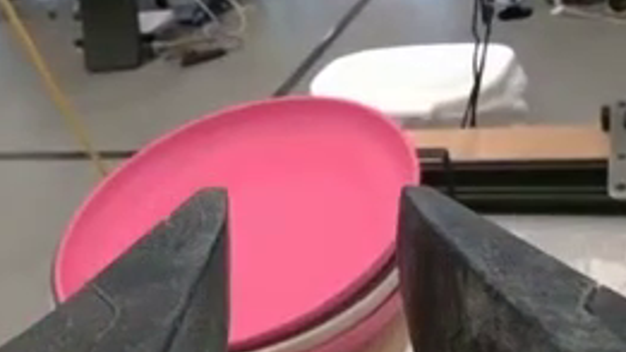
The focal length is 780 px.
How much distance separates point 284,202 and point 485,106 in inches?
40.50

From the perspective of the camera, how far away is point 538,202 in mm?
707

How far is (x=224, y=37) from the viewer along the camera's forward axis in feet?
12.874

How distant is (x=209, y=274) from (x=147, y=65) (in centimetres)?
396.0

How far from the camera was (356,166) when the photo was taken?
41.7 cm

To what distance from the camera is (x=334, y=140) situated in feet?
1.432

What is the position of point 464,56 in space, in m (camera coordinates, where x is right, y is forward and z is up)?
(0.315, 1.652, 0.255)

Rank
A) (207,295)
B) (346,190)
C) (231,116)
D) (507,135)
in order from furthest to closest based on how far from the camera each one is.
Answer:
(507,135) → (231,116) → (346,190) → (207,295)

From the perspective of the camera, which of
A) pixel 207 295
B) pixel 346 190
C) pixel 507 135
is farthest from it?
pixel 507 135

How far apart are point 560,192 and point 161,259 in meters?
0.669

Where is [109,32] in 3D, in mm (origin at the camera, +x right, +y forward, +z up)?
(-1060, 3906, 744)

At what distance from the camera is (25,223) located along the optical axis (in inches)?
105.54

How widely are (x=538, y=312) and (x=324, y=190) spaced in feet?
1.137

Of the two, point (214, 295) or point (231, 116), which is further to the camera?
point (231, 116)

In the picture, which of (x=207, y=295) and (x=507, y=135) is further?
(x=507, y=135)

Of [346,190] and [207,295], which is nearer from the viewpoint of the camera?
[207,295]

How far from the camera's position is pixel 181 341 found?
2.79 inches

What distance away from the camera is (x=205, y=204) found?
9.7 centimetres

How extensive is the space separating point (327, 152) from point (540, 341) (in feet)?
1.205

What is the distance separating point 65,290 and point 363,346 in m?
0.147

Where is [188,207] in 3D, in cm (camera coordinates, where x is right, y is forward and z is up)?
(-1.6, 9.6, -0.4)

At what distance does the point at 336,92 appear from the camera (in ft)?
5.423

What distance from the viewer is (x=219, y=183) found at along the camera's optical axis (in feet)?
1.473
